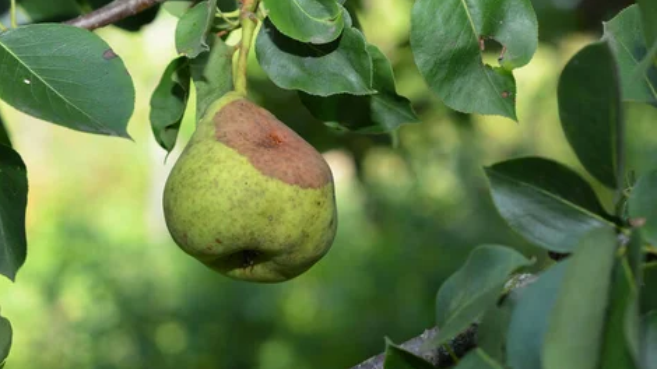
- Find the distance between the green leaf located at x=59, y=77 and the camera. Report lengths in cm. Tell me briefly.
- The camera is separated from the green leaf located at x=59, y=77 by 54.6 centimetres.
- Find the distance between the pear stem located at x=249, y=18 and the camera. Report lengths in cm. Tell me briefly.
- The camera is separated from the pear stem located at x=249, y=18 by 56.3 centimetres.
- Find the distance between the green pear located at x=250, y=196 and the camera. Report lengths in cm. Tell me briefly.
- The camera is separated from the green pear located at x=250, y=196 by 50.9 centimetres.
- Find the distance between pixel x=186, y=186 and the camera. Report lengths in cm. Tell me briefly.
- The camera is separated from pixel x=186, y=186 by 51.7 centimetres.
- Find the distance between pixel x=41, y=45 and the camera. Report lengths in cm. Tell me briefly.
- The camera is separated from pixel x=41, y=45 by 55.6 centimetres.
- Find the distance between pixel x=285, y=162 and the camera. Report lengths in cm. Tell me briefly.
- The camera is separated from pixel x=285, y=162 by 52.2 centimetres.
